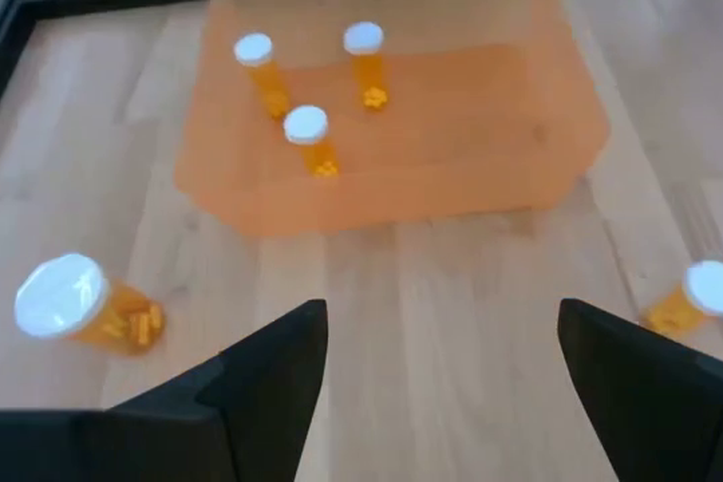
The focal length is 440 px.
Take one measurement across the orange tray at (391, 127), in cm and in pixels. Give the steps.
Actual span ≈ 25.3 cm
Edge pixels: (186, 117), (605, 117)
Apparent span = 605 − 186 = 419 px
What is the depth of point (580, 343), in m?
0.096
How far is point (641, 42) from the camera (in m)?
0.360
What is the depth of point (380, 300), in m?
0.276
